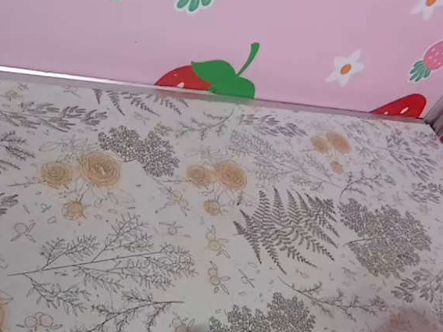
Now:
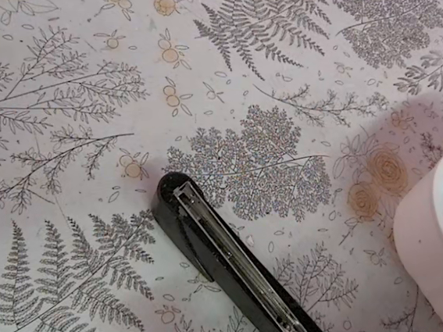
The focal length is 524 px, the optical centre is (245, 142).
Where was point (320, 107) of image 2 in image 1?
[331, 302]
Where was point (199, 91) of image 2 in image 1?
[235, 276]
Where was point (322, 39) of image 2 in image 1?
[332, 248]
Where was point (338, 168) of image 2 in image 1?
out of view
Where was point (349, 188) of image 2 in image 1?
out of view
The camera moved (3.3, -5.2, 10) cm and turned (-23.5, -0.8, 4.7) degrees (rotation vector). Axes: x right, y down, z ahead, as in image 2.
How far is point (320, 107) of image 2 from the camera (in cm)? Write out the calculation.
Match in image 1: (331, 302)
Lens distortion: small, but non-square pixels can throw off triangulation
Depth by eye ≈ 43.7 cm
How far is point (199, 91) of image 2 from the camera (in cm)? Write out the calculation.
Match in image 1: (235, 276)
Lens distortion: small, but non-square pixels can throw off triangulation
Depth by eye ≈ 39.6 cm
